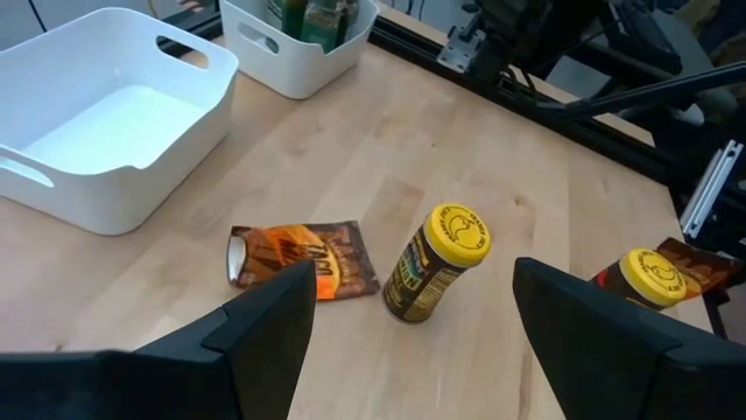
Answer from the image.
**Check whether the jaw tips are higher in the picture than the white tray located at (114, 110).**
No.

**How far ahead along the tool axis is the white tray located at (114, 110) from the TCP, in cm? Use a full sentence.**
Only counting the approach direction, the white tray located at (114, 110) is forward of the fingertip plane by 29.3 cm.

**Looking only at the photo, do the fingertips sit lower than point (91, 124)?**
Yes.

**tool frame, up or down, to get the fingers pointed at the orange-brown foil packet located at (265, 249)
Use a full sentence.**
In the gripper frame, pointing straight at the orange-brown foil packet located at (265, 249) requires the gripper to move down.

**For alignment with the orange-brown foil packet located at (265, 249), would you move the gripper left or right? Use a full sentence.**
Relative to the gripper, the orange-brown foil packet located at (265, 249) is on the left.

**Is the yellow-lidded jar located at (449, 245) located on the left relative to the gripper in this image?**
No.

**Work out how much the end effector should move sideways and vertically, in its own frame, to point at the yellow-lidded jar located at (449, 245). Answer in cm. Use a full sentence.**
To line the gripper up with the yellow-lidded jar located at (449, 245) in its own frame, it should move 3.8 cm right and 5.0 cm down.

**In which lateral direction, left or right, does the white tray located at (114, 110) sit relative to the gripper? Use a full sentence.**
To center on the white tray located at (114, 110), the arm must translate left.

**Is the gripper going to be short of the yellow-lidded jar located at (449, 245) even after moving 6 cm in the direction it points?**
Yes.

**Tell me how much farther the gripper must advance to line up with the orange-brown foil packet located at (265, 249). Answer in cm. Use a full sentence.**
The orange-brown foil packet located at (265, 249) lies ahead of the gripper tips, along the gripper axis, by 17.4 cm.

